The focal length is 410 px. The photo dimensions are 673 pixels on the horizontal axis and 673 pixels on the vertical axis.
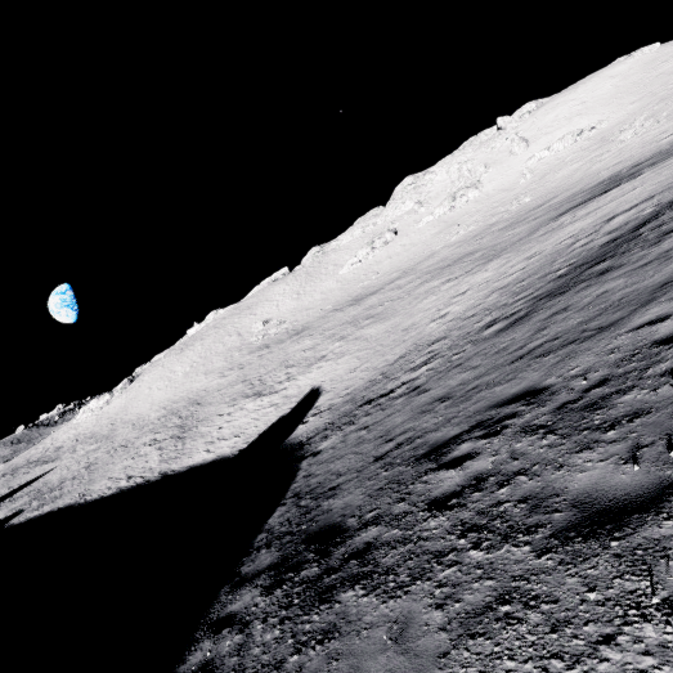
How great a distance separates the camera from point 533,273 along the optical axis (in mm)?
20846

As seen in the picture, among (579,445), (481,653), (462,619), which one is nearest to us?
(481,653)

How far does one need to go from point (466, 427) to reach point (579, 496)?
3693 millimetres

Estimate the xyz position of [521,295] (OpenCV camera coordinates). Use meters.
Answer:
(7.99, -1.78, 18.23)

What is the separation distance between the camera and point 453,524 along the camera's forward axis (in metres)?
4.88

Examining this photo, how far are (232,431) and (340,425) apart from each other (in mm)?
18852

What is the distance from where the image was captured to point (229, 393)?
46.6 meters

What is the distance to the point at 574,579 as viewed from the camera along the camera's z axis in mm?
3139

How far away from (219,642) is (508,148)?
82.1 meters

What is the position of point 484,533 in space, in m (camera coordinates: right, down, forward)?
(1.52, 2.04, 4.36)

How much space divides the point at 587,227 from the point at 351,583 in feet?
77.2

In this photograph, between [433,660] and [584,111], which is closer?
[433,660]

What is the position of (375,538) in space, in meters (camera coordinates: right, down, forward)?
(0.52, 2.78, 5.71)

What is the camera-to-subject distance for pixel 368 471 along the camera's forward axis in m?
9.13

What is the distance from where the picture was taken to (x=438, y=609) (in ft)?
12.0

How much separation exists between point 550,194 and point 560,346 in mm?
50524

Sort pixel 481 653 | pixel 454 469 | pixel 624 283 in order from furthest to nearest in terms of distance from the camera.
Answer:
pixel 624 283, pixel 454 469, pixel 481 653

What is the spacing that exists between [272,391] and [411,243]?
4071 cm

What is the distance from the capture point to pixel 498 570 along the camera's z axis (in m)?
3.70

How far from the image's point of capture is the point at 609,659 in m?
2.52

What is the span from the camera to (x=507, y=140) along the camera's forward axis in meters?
74.0

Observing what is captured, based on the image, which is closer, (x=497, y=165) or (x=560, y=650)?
(x=560, y=650)

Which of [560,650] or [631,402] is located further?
[631,402]
